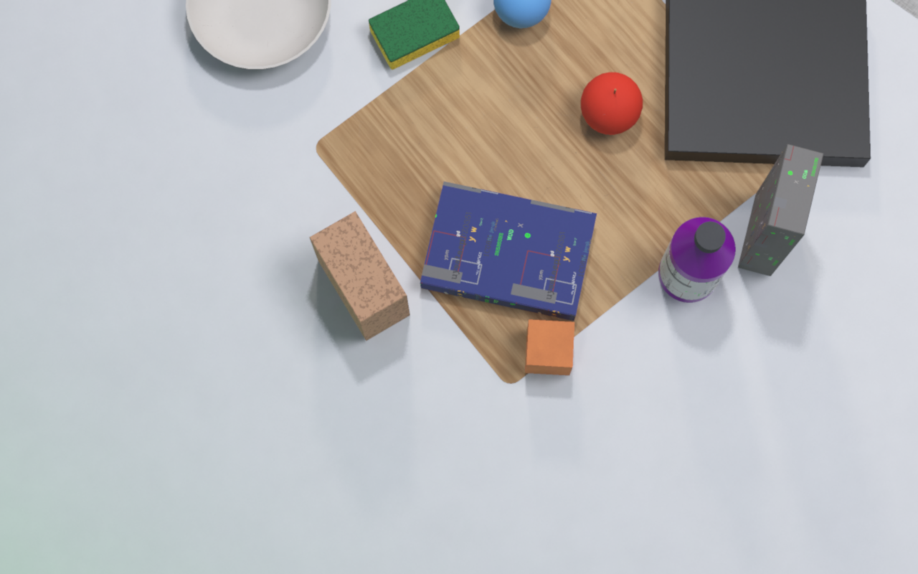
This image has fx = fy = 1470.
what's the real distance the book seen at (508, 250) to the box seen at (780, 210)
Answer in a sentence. The book seen at (508, 250) and the box seen at (780, 210) sit about 0.31 m from each other.
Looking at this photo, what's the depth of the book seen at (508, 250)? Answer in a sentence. The scene depth at the book seen at (508, 250) is 1.63 m.
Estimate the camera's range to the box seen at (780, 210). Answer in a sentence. Relative to the camera, the box seen at (780, 210) sits at a depth of 1.48 m.
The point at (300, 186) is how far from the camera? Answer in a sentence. The range from the camera to the point at (300, 186) is 1.67 m.
